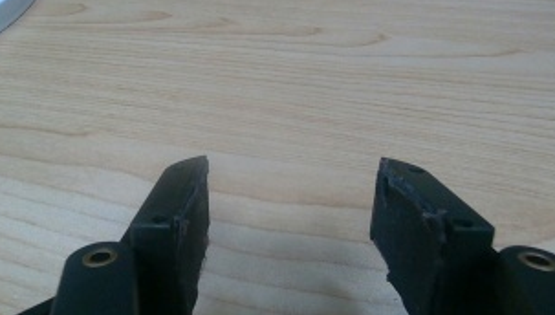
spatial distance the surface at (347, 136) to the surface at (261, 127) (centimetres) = 3.5
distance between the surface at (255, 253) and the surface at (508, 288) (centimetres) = 7.7
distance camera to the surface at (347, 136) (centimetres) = 16.3
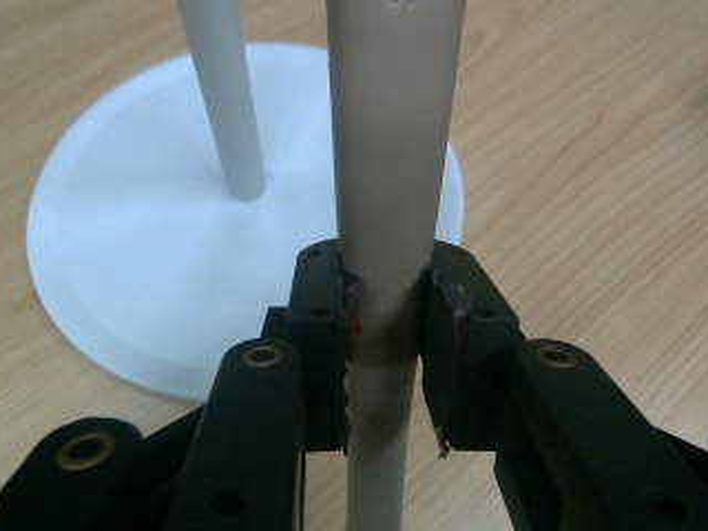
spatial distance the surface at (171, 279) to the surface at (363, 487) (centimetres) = 12.6
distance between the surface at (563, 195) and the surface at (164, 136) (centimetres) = 21.0
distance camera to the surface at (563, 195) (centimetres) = 25.0
